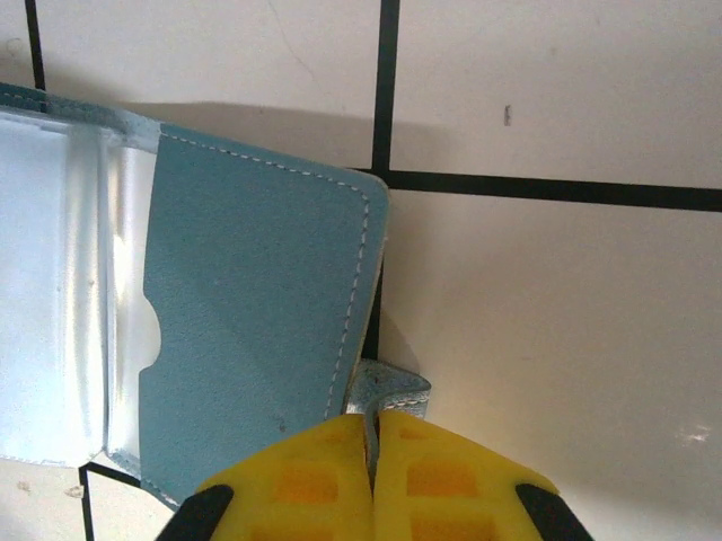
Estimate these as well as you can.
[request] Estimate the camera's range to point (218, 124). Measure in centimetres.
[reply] Roughly 10.5cm
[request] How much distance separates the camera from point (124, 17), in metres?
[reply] Roughly 0.108m
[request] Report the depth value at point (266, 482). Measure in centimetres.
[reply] Roughly 6.6cm
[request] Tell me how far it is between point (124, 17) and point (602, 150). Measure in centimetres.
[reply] Roughly 11.3cm
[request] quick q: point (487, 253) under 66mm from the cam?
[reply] No
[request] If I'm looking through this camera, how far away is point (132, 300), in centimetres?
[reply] Roughly 11.7cm
